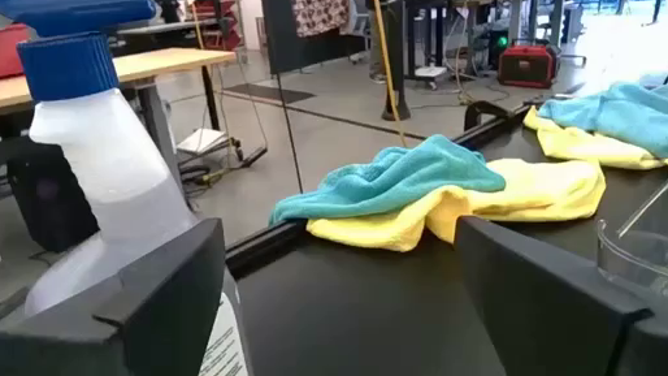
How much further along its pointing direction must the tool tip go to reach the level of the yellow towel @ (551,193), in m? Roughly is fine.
0.31 metres forward.
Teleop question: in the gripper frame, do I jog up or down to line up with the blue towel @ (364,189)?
Shift down.
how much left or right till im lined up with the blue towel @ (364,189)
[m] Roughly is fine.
Close to 0.06 metres to the right.
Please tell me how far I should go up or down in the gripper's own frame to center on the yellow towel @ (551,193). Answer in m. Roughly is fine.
Shift 0.12 metres down.
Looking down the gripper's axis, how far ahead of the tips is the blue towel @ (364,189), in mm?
Approximately 323 millimetres.
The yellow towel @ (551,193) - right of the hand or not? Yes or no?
yes
